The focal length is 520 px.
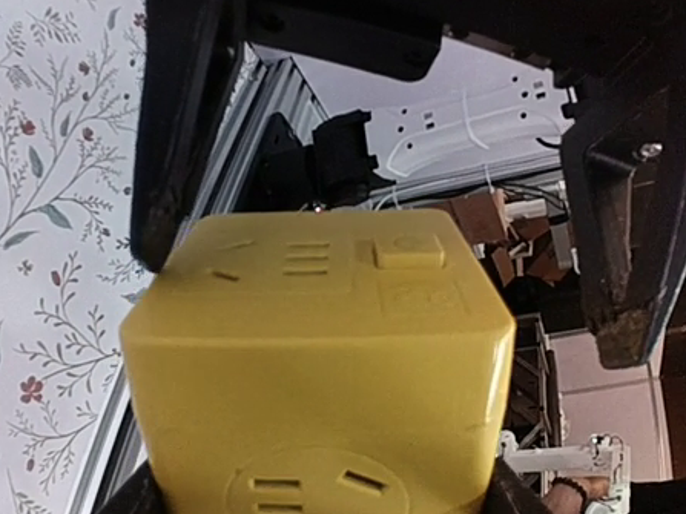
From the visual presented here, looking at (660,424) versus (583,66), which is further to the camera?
(660,424)

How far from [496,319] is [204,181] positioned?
45.6cm

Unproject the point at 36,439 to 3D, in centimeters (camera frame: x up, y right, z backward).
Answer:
(-12.2, -19.6, -28.5)

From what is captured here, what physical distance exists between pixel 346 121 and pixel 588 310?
0.417 meters

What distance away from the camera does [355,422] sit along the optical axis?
0.073m

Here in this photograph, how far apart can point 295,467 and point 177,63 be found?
0.217ft

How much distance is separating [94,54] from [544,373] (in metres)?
3.415

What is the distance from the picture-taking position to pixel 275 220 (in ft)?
0.358

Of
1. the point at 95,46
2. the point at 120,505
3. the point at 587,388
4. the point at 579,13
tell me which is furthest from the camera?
the point at 587,388

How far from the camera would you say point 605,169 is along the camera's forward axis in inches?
5.03

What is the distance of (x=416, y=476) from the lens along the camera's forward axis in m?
0.078

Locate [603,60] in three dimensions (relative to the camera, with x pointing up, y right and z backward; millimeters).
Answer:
(50, 68, -118)

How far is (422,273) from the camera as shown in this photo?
0.086 metres

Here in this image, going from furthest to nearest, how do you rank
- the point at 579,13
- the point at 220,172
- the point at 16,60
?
1. the point at 220,172
2. the point at 16,60
3. the point at 579,13

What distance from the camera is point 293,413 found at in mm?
73

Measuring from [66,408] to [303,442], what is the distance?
30.9 centimetres

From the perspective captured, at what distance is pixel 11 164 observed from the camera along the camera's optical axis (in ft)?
0.985

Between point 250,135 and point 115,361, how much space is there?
314mm

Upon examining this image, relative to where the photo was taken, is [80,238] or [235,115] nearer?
[80,238]

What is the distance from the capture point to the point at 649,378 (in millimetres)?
3430

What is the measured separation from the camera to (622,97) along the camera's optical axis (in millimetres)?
115

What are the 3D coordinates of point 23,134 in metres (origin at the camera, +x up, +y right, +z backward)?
(0.083, -0.223, -0.311)

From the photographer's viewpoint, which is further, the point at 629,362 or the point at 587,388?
the point at 587,388
